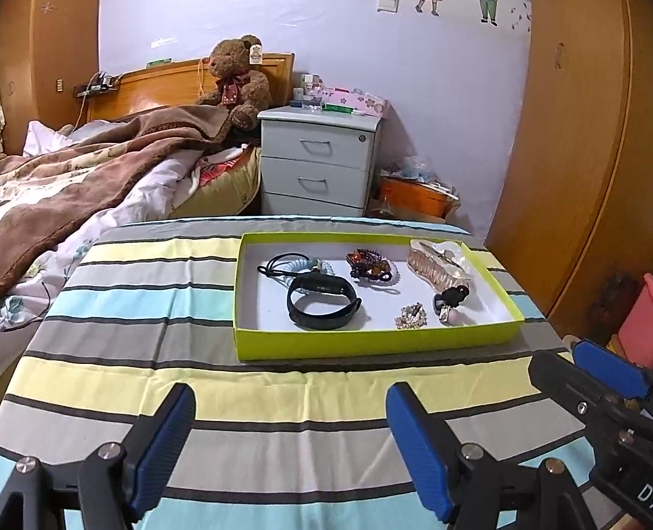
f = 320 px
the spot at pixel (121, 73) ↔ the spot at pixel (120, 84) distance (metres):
0.13
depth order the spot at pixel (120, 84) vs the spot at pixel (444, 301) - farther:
spot at pixel (120, 84)
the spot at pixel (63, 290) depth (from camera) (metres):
0.27
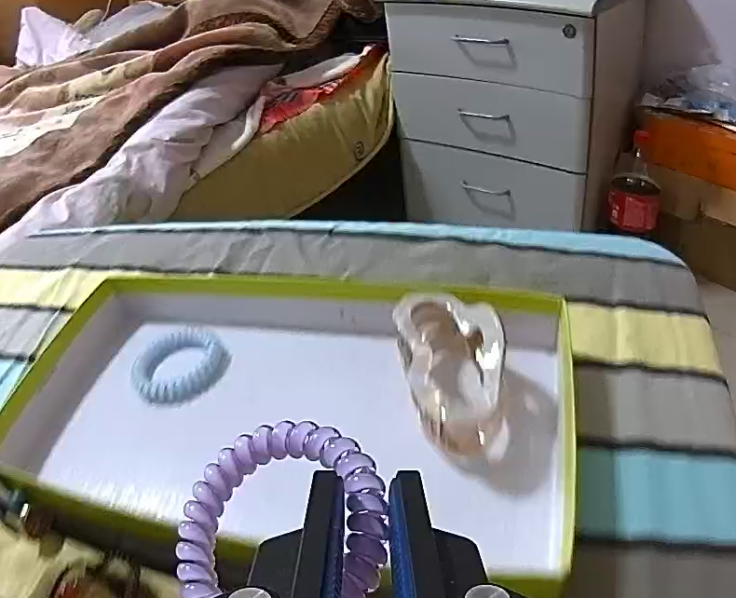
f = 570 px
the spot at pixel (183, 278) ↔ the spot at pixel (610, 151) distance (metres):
0.94
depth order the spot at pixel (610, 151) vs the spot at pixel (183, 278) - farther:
spot at pixel (610, 151)
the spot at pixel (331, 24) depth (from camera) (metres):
1.07
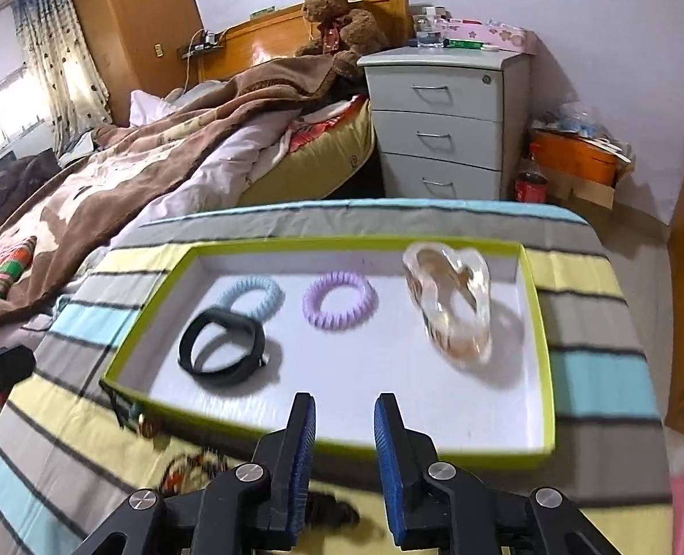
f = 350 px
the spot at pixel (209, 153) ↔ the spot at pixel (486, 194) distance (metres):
0.73
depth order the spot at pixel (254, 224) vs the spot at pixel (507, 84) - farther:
spot at pixel (507, 84)
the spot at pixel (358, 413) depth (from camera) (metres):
0.19
